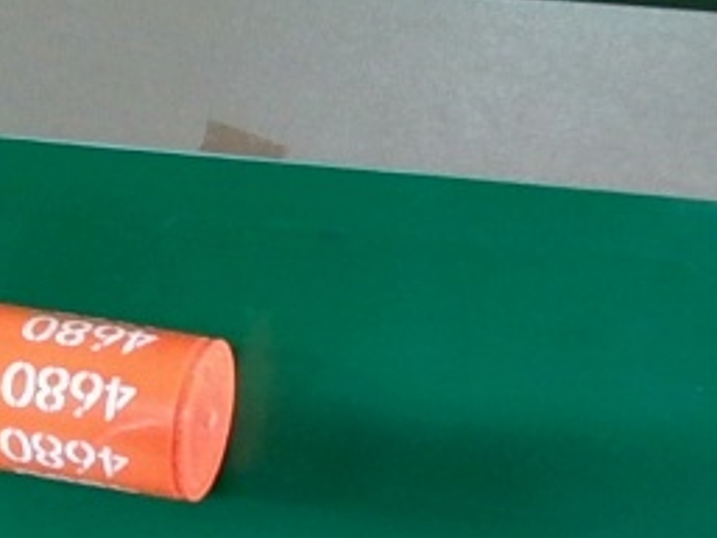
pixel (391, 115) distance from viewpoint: 38.4 cm
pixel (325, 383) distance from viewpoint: 31.9 cm
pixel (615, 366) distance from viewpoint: 30.6 cm
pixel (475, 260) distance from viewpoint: 31.1 cm
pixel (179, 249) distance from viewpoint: 32.4 cm
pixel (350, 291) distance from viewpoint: 31.7 cm
